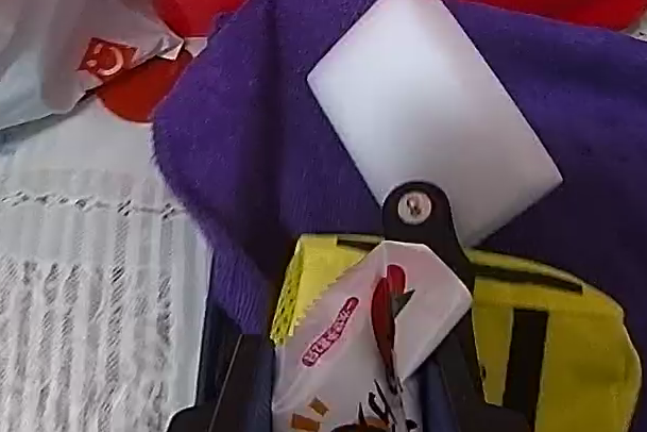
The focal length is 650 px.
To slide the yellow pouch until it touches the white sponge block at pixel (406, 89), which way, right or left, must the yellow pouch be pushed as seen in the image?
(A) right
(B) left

B

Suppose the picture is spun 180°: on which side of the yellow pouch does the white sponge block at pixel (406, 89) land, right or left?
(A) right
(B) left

A

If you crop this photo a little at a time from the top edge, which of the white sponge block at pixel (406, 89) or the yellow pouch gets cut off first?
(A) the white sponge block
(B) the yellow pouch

A

